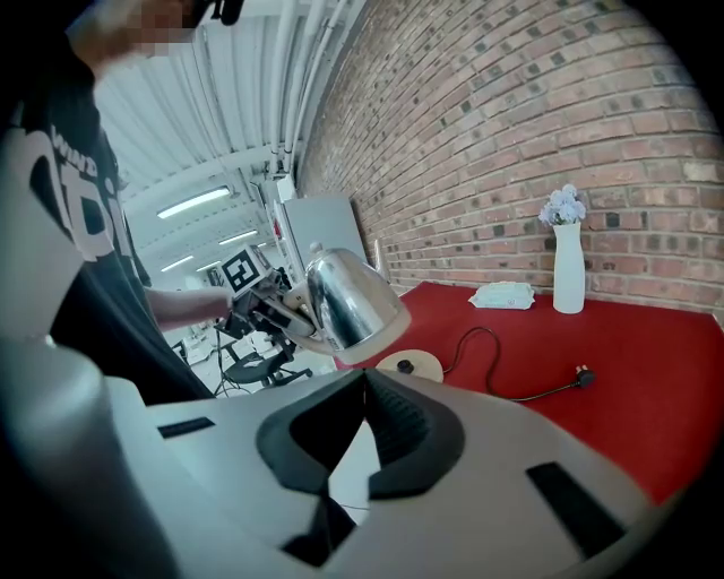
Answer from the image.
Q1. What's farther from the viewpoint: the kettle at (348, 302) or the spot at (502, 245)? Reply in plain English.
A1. In this photo, of the kettle at (348, 302) and the spot at (502, 245), the more distant one is the spot at (502, 245).

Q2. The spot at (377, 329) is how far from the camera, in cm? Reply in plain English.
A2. Measured from the camera, the spot at (377, 329) is 23.9 centimeters away.

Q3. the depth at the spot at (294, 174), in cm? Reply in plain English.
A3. The distance between the lens and the spot at (294, 174) is 274.0 centimeters.

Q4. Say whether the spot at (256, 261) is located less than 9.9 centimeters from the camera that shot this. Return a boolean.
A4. false

